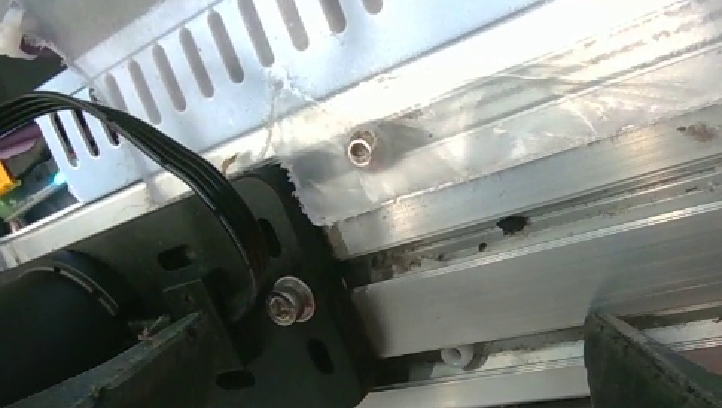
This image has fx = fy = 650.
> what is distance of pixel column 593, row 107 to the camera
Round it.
5 inches
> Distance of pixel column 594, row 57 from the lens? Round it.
5 inches
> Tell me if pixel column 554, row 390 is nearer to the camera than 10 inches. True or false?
true
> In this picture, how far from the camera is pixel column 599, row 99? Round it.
5 inches
